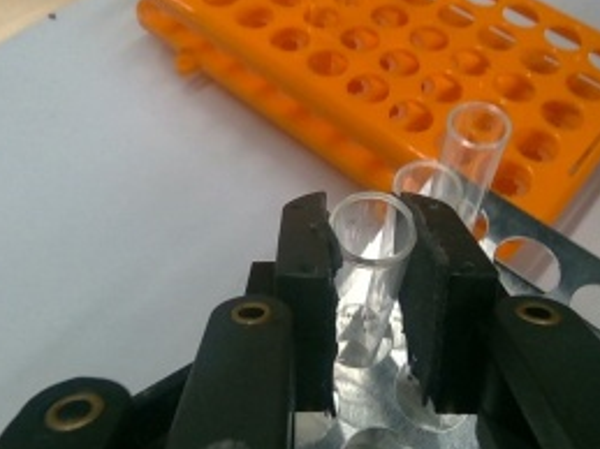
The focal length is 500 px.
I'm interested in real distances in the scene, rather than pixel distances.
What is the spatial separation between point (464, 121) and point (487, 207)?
55 mm

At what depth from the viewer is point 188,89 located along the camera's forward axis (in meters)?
0.277

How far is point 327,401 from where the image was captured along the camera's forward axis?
3.37 inches

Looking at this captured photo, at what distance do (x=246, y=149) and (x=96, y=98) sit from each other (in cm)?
9.0

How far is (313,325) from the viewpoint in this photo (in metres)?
0.082

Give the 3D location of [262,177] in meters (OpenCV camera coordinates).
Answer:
(-0.018, -0.023, 0.246)

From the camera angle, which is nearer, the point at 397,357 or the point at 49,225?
the point at 397,357

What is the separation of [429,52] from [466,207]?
0.122 m

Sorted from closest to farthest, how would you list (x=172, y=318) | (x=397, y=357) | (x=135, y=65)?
1. (x=397, y=357)
2. (x=172, y=318)
3. (x=135, y=65)

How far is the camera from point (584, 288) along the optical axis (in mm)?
140

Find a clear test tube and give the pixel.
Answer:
(371, 255)

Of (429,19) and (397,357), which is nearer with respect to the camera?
(397,357)

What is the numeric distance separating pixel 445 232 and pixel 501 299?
18mm

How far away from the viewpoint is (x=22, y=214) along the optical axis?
23.7 centimetres

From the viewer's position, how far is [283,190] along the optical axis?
242mm

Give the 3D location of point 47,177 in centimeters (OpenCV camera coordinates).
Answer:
(-12.3, -2.3, 24.7)

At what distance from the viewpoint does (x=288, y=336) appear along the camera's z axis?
70mm

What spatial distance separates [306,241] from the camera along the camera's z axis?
0.090 m
